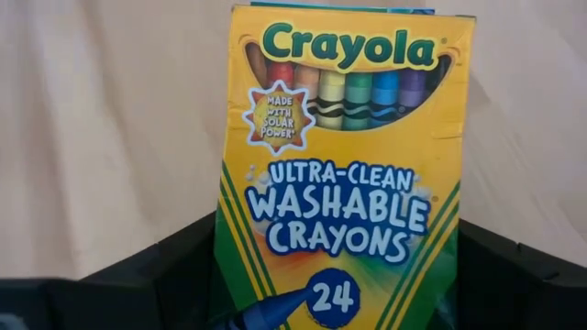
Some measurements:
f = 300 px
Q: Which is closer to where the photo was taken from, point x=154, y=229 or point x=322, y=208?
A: point x=322, y=208
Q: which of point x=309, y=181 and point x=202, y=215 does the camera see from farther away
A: point x=202, y=215
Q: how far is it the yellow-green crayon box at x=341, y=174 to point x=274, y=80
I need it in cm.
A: 3cm
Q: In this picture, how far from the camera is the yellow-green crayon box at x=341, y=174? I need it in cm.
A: 8cm
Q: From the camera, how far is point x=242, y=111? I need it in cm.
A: 8cm
